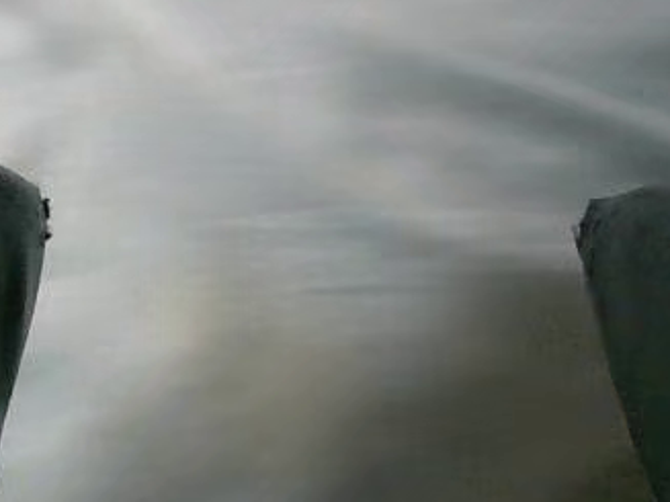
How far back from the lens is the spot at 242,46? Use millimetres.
217 millimetres.
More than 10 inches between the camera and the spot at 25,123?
No.
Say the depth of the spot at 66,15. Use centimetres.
23.4 centimetres.
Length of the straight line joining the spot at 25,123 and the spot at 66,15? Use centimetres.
4.6 centimetres.
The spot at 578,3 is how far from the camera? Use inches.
9.6 inches.
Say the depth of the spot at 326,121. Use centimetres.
20.1 centimetres.
